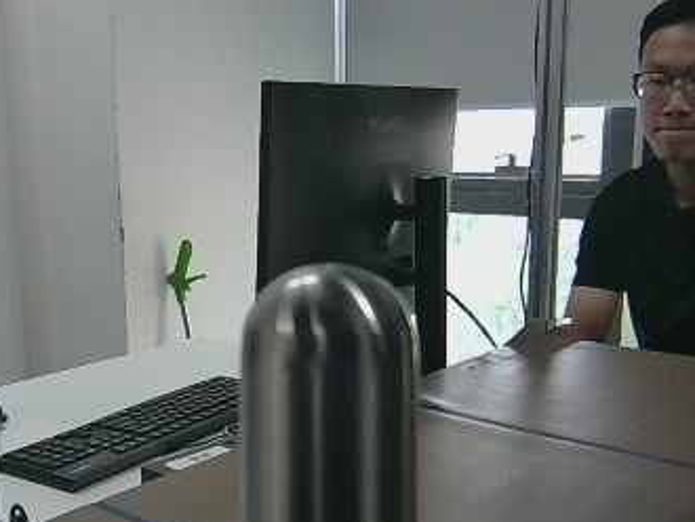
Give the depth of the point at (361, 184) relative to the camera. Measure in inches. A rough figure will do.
It's roughly 47 in from the lens.
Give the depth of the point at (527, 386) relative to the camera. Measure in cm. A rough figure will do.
I'd estimate 114 cm.
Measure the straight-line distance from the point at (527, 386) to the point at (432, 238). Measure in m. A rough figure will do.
It comes to 0.24 m.
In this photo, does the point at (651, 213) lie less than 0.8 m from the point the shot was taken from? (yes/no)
No.
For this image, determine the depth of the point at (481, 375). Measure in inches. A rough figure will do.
Maybe 47 in.
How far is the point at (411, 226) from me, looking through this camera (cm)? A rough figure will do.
The camera is 130 cm from the point at (411, 226).
